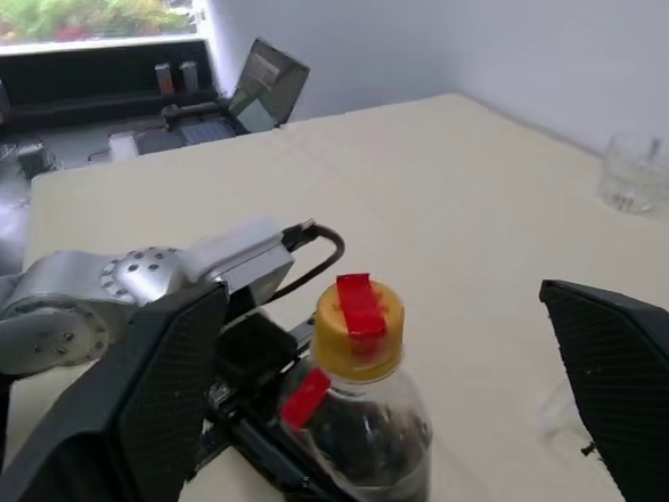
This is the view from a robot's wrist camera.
- Please tell me the depth of the spot at pixel x=484, y=453 as seen from the camera.
[A] 110 mm
[B] 311 mm
[C] 66 mm
[D] 185 mm
- [B]
- Distance of the spot at pixel x=486, y=121 from the lens?
[A] 816 mm
[B] 1628 mm
- [A]
- How much distance separates the camera from the spot at pixel x=608, y=412?
[A] 78 mm
[B] 112 mm
- [A]
